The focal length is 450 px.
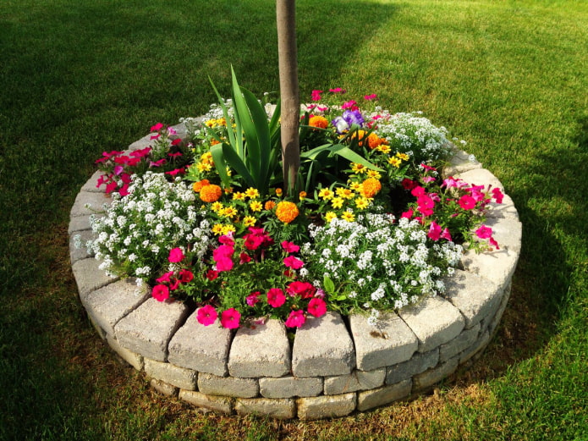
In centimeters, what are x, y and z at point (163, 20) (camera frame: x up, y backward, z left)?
(301, -681, 197)

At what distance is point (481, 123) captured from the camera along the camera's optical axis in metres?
4.54

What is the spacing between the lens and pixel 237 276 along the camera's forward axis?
7.18 ft

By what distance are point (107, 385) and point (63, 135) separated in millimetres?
2785

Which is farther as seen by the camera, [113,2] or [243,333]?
[113,2]

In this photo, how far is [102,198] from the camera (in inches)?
111

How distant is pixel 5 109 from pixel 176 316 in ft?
12.0

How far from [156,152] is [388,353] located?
6.75 feet

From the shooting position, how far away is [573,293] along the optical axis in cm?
274

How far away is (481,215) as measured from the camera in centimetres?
262

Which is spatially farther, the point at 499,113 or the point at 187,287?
the point at 499,113

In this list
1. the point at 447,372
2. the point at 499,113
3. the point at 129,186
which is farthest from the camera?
the point at 499,113

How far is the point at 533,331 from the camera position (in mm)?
2602

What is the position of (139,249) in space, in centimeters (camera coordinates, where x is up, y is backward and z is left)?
(-15, -235, 80)

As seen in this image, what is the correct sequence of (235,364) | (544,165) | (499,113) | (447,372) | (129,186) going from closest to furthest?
(235,364), (447,372), (129,186), (544,165), (499,113)

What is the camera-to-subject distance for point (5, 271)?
2.80 metres

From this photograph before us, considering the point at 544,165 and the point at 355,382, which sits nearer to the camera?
the point at 355,382

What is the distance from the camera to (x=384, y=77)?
5355 millimetres

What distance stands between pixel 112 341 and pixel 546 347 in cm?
234

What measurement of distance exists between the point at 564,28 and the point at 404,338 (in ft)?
24.6

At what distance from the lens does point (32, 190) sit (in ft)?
11.4

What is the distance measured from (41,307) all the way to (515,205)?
3.34 meters

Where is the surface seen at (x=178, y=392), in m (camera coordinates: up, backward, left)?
(-0.83, -2.19, 0.56)
